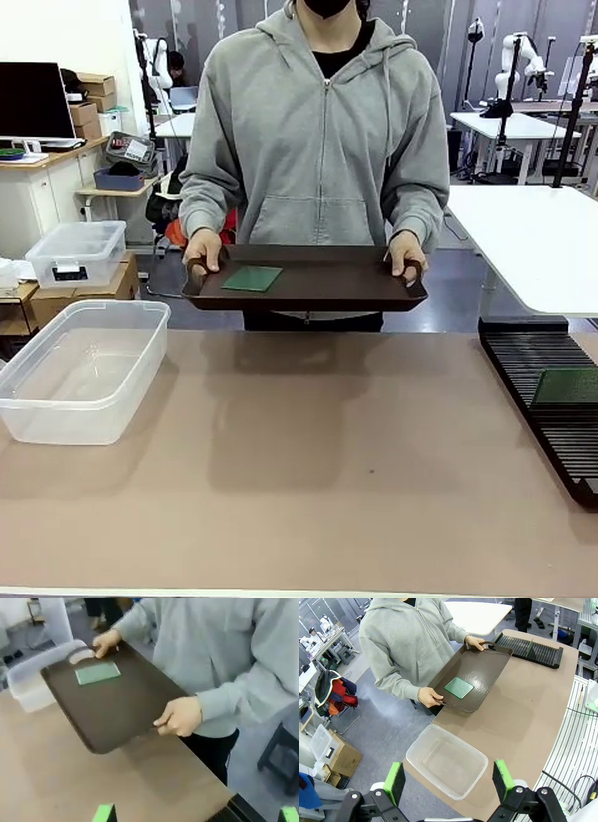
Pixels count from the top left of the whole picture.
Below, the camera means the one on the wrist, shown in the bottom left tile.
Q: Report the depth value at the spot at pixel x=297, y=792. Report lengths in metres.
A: 1.600
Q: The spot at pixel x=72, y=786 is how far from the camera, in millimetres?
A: 803
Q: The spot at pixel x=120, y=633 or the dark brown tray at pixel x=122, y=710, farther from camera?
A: spot at pixel x=120, y=633
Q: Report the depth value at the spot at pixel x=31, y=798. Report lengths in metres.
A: 0.783
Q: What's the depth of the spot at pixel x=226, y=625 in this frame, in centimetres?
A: 62.4
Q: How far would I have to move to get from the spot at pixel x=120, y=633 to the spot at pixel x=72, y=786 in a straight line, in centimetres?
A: 48.0
